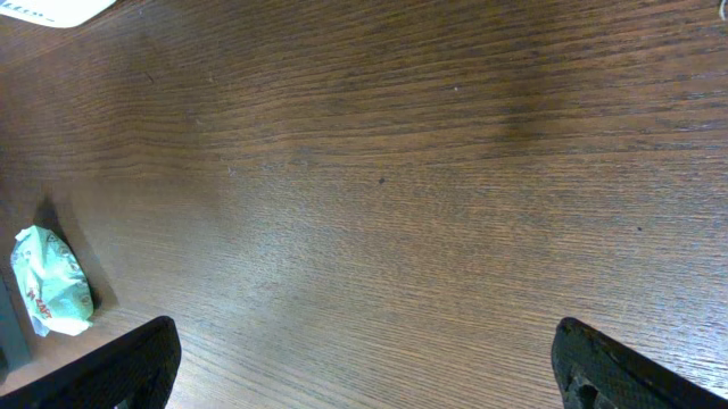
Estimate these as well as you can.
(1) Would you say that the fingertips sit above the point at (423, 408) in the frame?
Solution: Yes.
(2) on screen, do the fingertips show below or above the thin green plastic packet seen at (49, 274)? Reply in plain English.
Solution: The fingertips appear below the thin green plastic packet seen at (49, 274) in the photo.
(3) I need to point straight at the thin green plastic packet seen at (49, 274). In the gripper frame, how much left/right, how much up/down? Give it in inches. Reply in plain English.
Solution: Aligning the claw with the thin green plastic packet seen at (49, 274) in gripper coordinates takes 12.1in left and 5.6in down.
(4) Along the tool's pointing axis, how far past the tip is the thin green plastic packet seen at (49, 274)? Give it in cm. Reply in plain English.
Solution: The remaining forward travel before the fingers are even with the thin green plastic packet seen at (49, 274) is 22.4cm.
